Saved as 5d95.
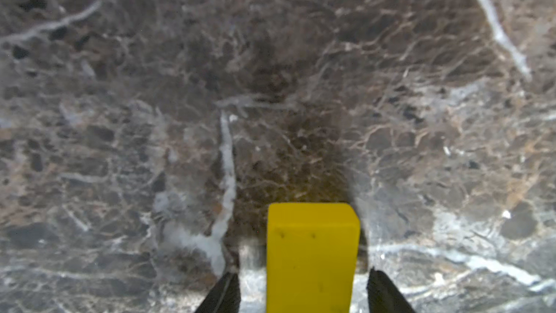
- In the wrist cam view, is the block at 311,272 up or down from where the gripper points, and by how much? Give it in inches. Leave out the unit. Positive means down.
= -0.7
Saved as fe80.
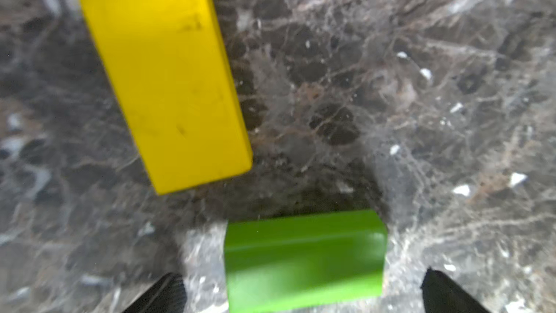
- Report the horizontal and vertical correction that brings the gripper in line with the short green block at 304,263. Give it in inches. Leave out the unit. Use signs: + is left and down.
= [-0.1, -0.6]
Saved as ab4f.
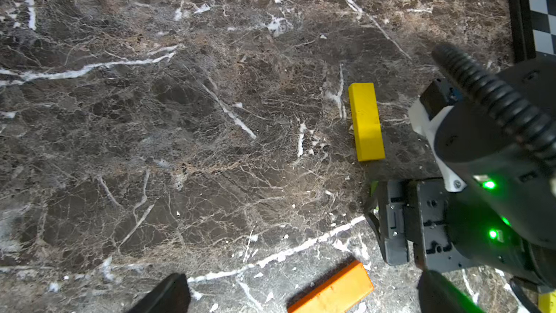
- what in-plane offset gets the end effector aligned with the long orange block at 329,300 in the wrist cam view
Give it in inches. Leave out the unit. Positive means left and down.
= [-1.2, 6.2]
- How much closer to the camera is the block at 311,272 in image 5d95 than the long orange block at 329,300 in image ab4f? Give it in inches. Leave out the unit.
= 6.7
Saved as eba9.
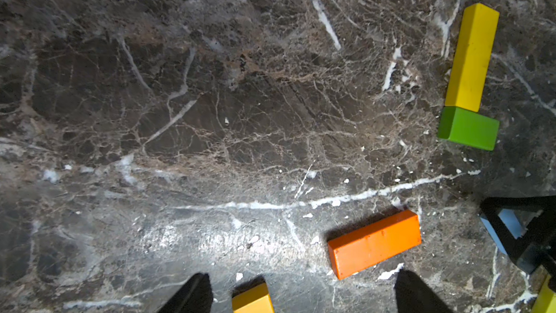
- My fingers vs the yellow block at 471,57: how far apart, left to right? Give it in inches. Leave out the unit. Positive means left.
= -6.3
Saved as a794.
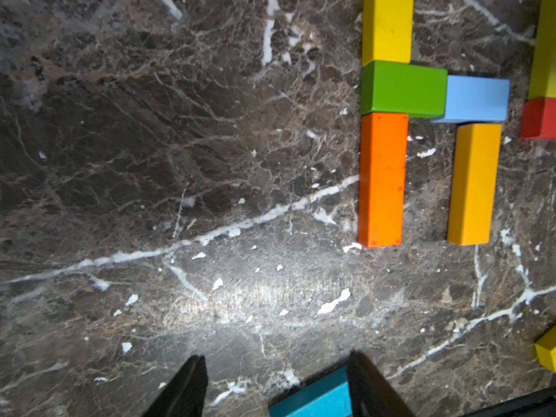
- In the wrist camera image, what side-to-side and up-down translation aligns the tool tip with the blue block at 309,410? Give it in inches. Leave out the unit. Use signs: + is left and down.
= [-1.1, 4.7]
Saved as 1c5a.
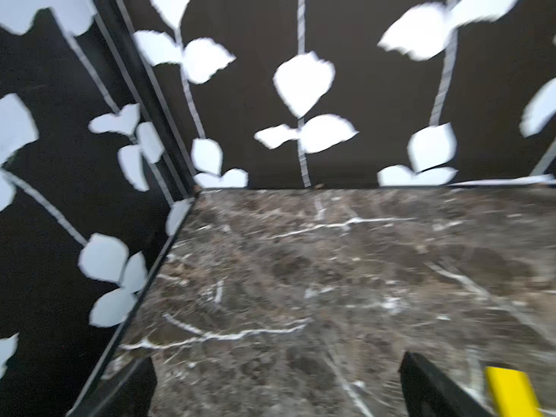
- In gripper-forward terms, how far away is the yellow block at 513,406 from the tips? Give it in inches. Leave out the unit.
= 3.4
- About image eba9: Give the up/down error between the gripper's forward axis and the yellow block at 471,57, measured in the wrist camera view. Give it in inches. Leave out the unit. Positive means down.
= -2.0
